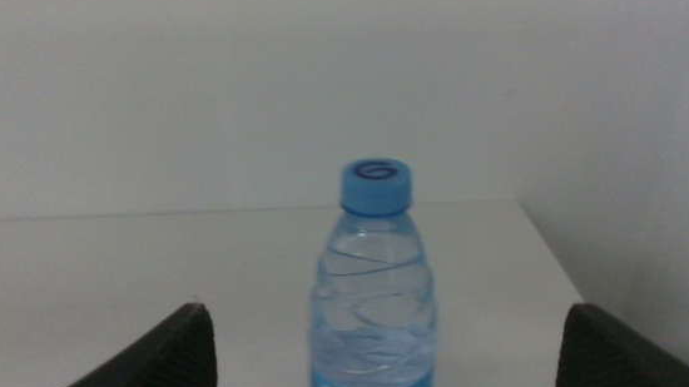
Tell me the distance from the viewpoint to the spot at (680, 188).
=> The depth is 0.52 metres.
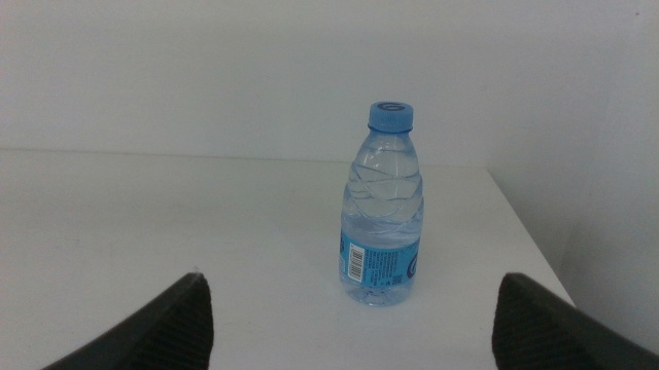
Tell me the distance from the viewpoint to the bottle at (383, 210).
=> The depth is 0.35 metres.
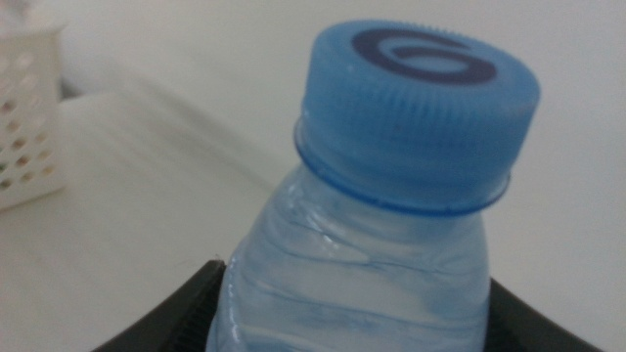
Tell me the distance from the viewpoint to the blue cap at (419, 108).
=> The depth is 0.44 metres.
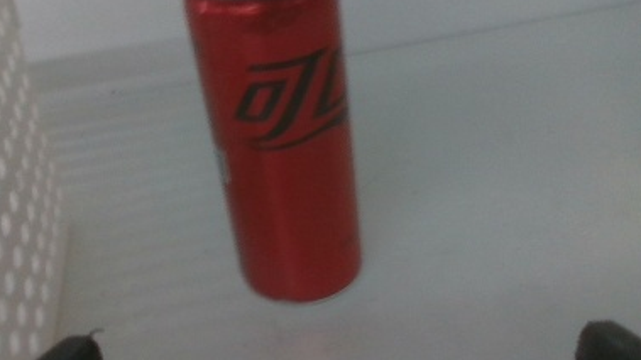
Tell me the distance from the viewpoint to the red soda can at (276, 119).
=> The depth is 0.27 metres.
